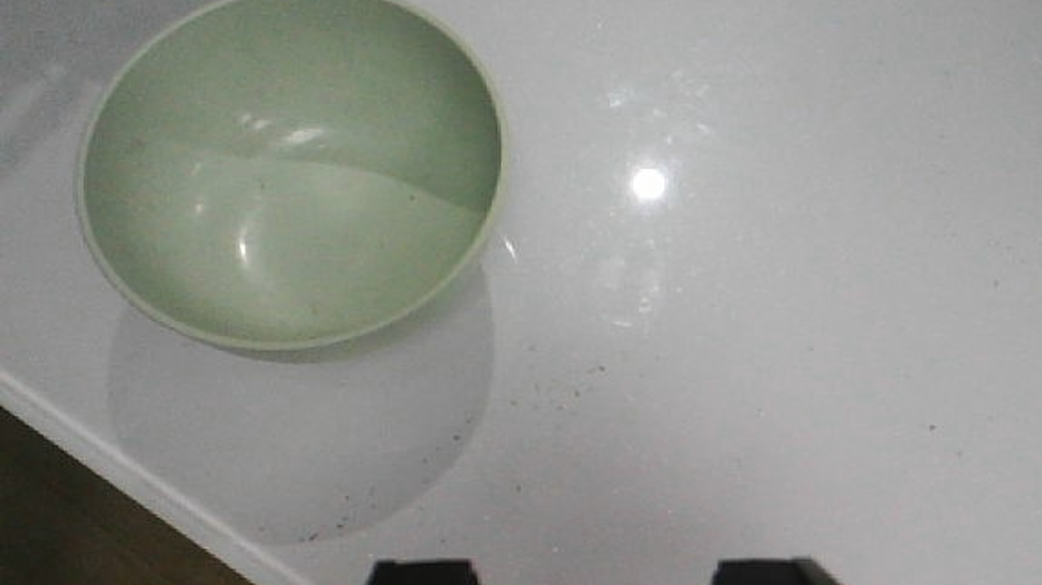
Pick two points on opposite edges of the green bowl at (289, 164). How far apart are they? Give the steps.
Real span ≈ 12.8 cm
Edge pixels: (80, 169), (500, 169)
Apparent span = 500 − 80 = 420 px
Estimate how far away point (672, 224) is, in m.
0.345
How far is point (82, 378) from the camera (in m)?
0.319
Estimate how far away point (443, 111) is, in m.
0.316
